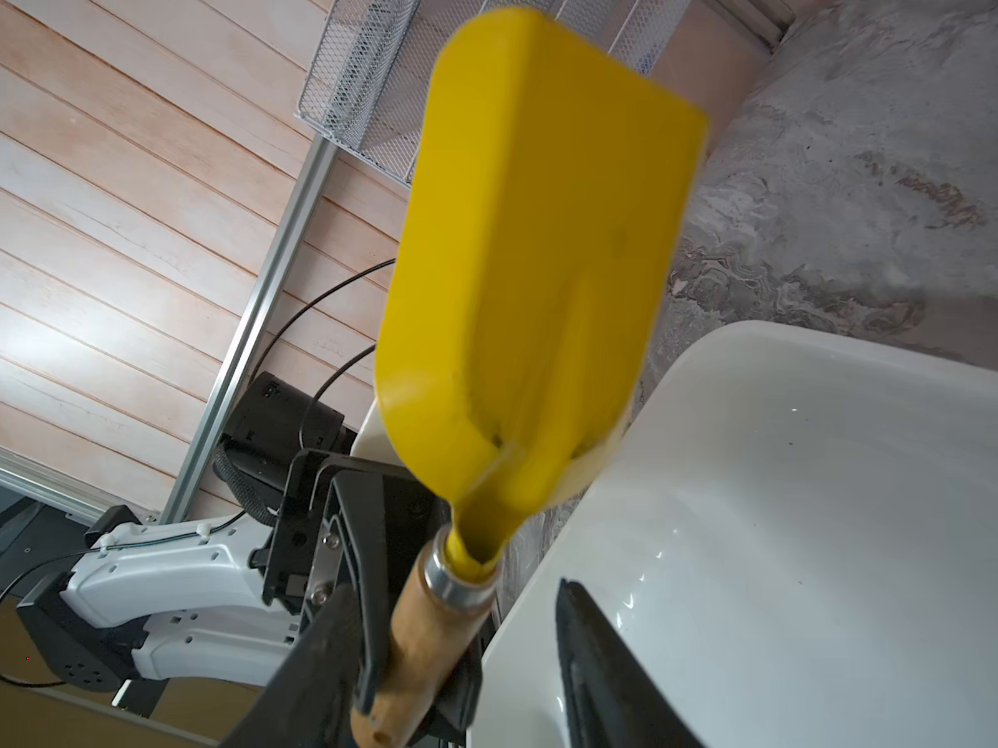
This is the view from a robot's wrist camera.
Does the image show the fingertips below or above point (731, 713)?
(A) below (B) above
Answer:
B
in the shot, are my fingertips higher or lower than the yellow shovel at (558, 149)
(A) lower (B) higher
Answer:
A
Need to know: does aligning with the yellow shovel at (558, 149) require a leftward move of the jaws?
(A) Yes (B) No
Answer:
B
